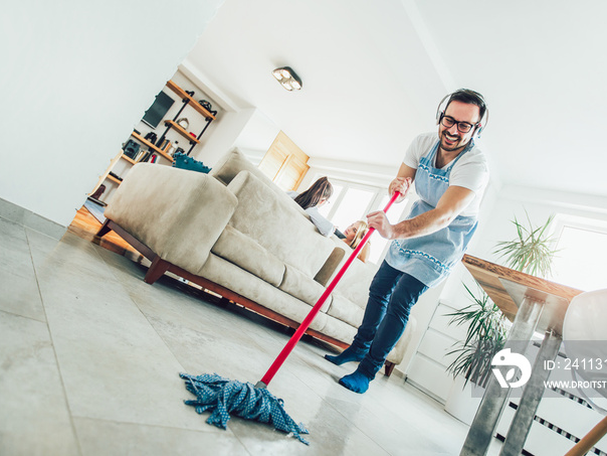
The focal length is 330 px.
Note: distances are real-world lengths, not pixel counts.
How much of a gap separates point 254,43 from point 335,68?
3.83 feet

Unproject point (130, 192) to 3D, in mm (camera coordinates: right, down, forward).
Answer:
(-1053, -214, 2056)

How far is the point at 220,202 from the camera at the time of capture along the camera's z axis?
1.66 metres

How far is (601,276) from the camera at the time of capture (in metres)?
3.68

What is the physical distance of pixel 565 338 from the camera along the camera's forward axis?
2.70ft

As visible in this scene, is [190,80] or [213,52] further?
[190,80]

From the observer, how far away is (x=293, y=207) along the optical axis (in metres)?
2.28

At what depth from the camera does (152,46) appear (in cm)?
163

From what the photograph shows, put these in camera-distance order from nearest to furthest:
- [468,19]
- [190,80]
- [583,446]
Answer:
[583,446] < [468,19] < [190,80]

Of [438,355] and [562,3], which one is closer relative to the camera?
[562,3]

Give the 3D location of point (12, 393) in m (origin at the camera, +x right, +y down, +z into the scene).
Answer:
(-0.37, 0.21, 0.44)

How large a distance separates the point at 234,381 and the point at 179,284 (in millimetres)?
1548

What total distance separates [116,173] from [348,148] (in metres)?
3.95

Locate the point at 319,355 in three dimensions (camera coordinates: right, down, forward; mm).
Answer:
(100, 800, 2080)

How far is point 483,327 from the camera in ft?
8.32

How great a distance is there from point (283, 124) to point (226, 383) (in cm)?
594

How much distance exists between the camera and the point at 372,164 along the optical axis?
6076 mm

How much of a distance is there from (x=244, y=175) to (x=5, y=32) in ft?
3.68

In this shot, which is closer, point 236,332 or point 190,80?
point 236,332

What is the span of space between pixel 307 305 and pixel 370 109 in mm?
3268

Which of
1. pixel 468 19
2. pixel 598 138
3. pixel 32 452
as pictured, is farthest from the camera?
pixel 598 138

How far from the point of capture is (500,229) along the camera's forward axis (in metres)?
4.31

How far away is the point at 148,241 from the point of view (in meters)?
1.68
